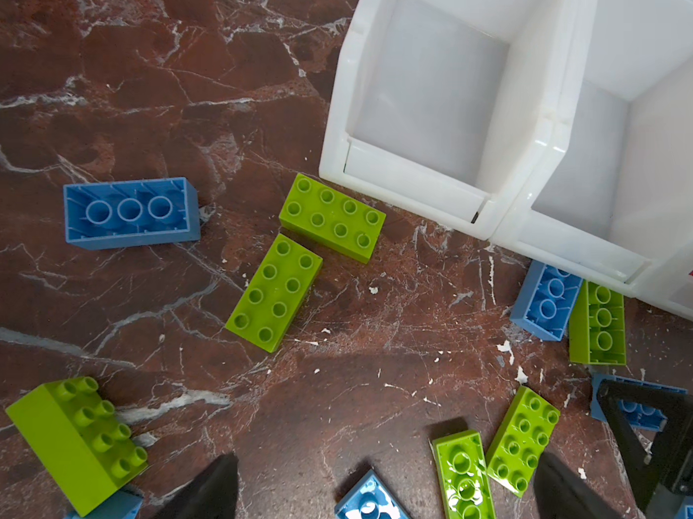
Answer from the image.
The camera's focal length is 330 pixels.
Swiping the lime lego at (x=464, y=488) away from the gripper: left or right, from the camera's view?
right
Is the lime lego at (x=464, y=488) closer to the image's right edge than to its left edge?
yes
